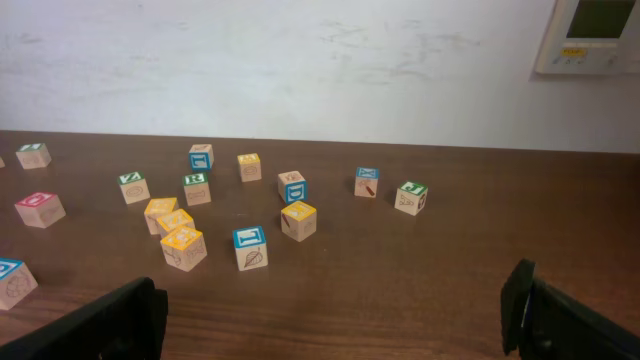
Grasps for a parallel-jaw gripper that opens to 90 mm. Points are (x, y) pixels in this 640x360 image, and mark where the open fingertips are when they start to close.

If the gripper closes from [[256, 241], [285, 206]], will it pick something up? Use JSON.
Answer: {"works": false, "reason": "misses"}

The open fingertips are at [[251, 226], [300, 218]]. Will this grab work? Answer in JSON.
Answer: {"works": false, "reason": "finger_hits_object"}

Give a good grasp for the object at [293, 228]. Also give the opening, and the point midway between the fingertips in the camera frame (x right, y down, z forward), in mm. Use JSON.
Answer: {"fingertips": [[273, 230], [321, 221]], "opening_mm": 60, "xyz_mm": [-23, 56, 387]}

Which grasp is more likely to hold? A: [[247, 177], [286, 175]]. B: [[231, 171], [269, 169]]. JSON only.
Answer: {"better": "B", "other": "finger_hits_object"}

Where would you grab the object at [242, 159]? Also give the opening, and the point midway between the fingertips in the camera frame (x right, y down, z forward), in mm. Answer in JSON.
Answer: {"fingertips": [[225, 177], [274, 170]], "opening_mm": 75, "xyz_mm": [-102, -8, 496]}

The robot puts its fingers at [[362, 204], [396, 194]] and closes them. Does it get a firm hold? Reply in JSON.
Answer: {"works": false, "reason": "misses"}

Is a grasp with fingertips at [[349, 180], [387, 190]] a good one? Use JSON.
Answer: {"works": true}

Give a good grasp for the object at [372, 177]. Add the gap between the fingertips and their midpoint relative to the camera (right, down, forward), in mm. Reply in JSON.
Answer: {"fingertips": [[347, 193], [380, 181]], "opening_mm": 61, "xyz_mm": [68, 12, 466]}

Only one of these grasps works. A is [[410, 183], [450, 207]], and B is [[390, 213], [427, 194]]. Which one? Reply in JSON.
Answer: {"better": "B", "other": "misses"}

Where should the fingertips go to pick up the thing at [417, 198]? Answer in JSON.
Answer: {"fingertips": [[388, 199], [431, 207]]}

